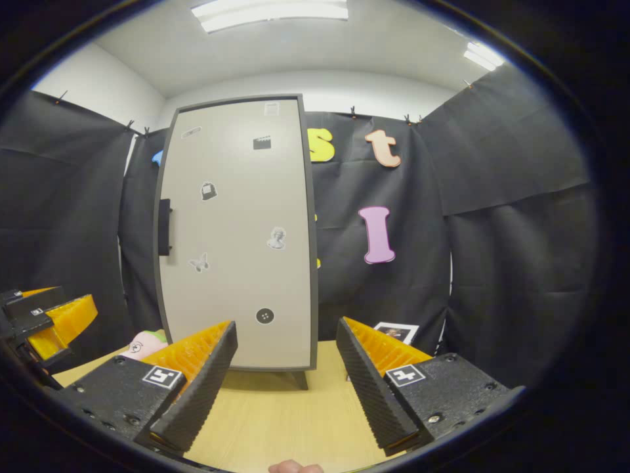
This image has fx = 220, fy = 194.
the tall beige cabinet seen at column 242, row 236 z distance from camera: 41.9 centimeters
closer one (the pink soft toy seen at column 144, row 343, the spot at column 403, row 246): the pink soft toy seen at column 144, row 343
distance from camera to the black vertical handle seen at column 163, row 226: 37.0 centimeters
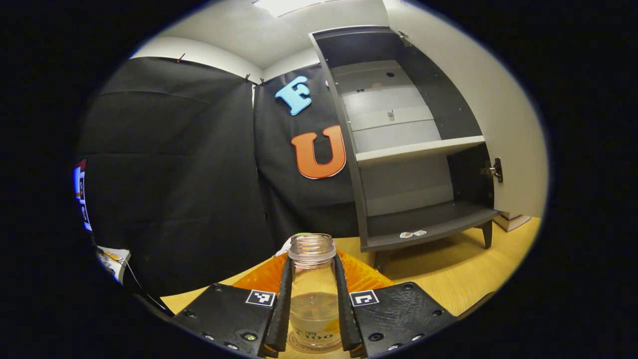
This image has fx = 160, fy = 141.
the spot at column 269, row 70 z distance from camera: 161.8 centimeters
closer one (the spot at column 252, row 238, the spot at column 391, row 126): the spot at column 391, row 126
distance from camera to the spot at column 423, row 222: 32.3 centimeters
